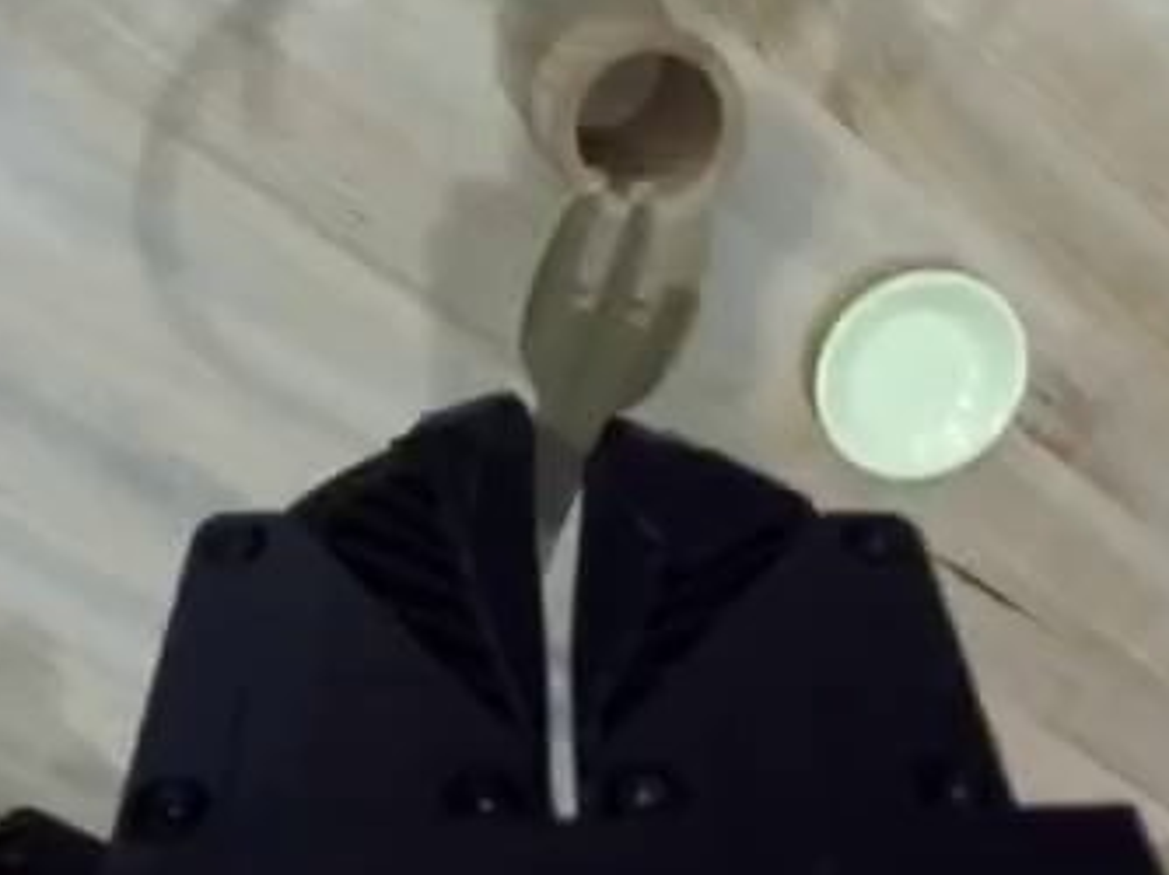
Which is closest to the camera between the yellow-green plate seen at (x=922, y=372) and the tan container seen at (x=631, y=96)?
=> the tan container
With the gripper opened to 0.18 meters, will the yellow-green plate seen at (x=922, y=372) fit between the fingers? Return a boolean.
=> true
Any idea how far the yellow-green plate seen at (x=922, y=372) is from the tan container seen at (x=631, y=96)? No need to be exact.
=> 0.16 meters
